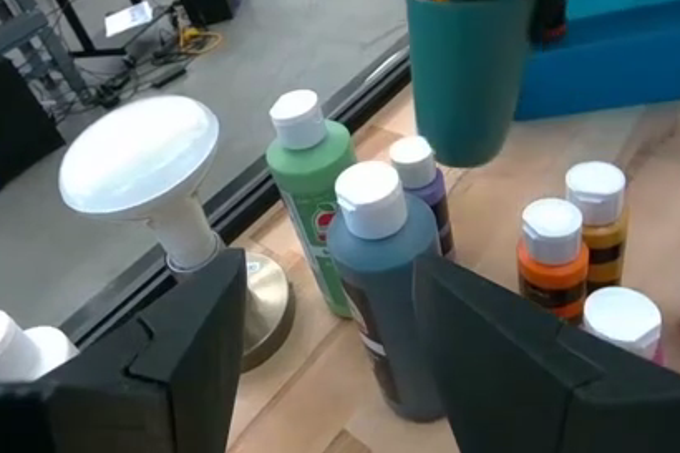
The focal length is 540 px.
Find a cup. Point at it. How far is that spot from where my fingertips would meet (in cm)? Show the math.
Where the fingertips would meet: pixel (331, 273), depth ≈ 11.0 cm
Cup: pixel (468, 60), depth ≈ 32.9 cm
Ahead = object depth - fingertip depth = 32.9 - 11.0 = 21.9 cm
Right of the fingertips ≈ 10.4 cm
Down from the fingertips ≈ -9.2 cm
Straight-line distance = √(ahead² + right² + down²) = √(21.9² + 10.4² + (-9.2)²) = 25.9 cm
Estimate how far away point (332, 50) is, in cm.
254.6
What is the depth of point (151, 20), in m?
3.231
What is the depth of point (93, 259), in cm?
190.5
